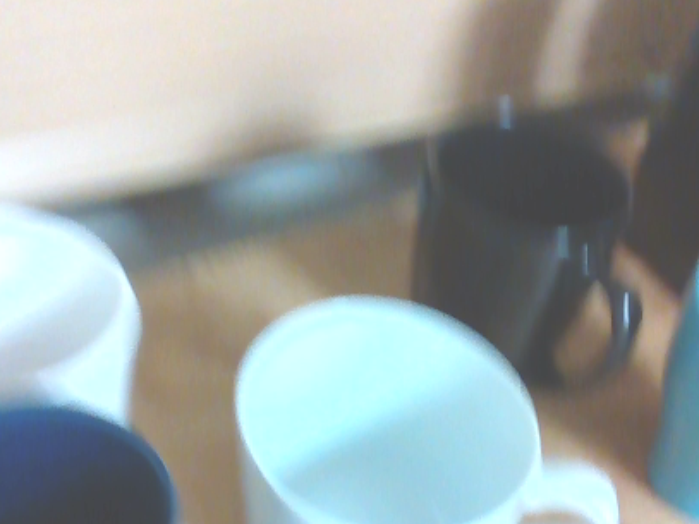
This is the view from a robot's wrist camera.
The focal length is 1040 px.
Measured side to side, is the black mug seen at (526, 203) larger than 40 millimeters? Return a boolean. True
